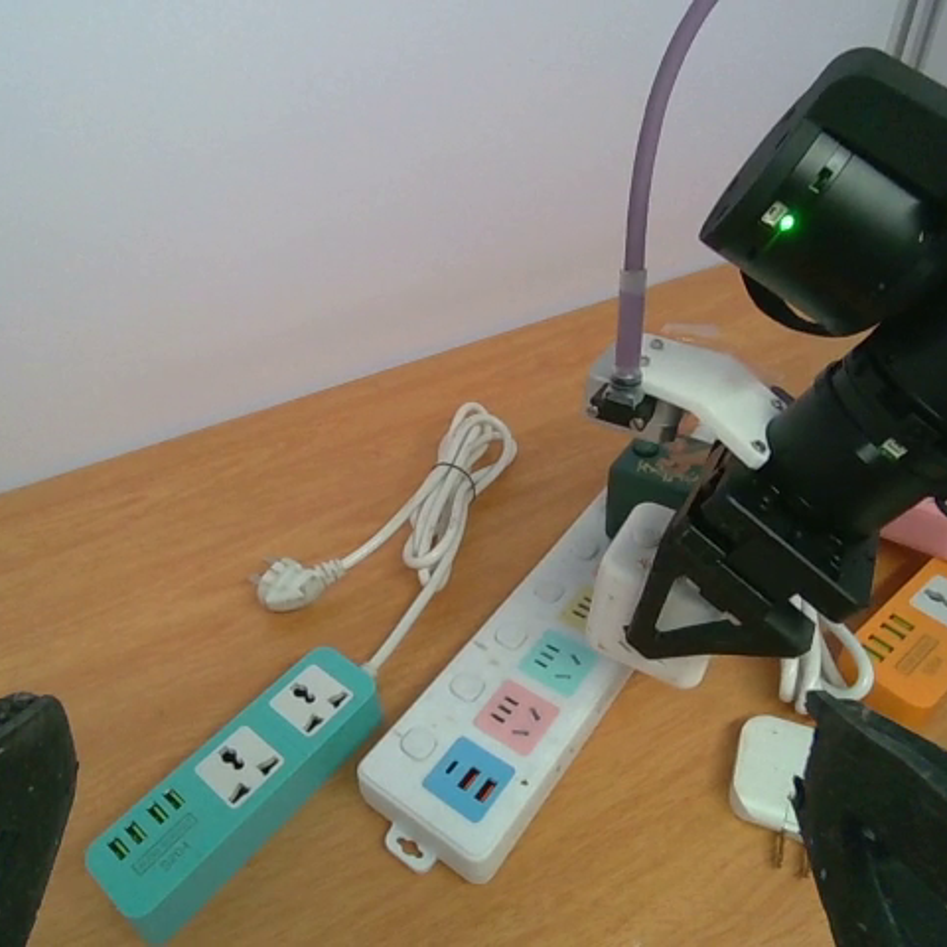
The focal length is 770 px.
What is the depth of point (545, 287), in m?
0.76
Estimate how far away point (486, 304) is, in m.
0.73
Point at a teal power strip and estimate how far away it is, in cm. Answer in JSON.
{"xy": [166, 857], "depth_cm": 35.2}
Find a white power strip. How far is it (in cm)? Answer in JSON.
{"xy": [468, 764], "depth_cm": 37.7}
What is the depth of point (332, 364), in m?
0.70
